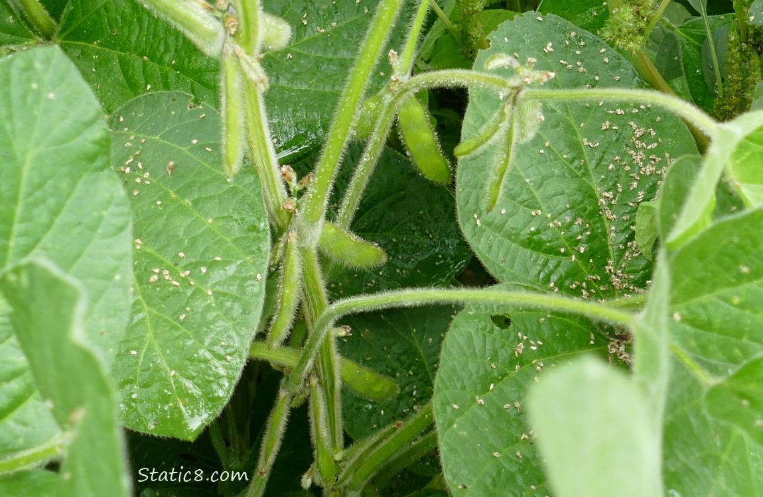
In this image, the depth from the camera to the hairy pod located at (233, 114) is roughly 333 mm.
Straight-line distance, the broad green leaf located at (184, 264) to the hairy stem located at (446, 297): 96 mm.
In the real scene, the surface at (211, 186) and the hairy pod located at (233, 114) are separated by 43 mm, point to point.
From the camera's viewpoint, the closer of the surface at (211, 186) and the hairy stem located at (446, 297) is the hairy stem located at (446, 297).
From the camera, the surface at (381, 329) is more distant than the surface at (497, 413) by 95 mm.
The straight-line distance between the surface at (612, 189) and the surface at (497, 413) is 100 mm.
